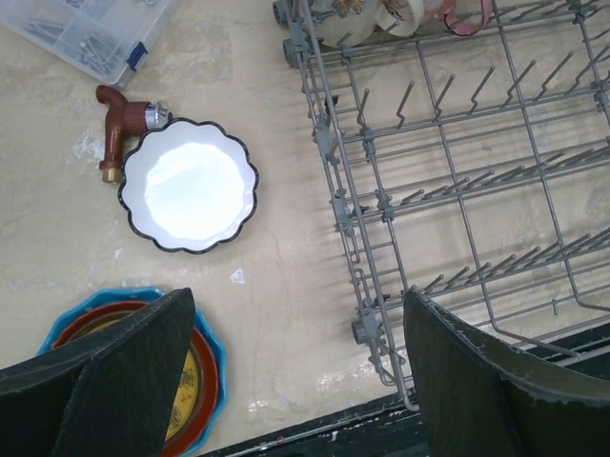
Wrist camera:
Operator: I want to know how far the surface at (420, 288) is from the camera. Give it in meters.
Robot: 0.49 m.
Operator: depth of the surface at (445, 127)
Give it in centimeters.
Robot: 50 cm.
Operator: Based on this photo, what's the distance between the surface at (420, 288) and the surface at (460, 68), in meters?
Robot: 0.28 m.
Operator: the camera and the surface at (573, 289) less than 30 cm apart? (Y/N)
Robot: N.
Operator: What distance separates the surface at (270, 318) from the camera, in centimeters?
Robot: 47 cm.
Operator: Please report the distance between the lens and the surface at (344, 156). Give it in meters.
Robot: 0.36 m.
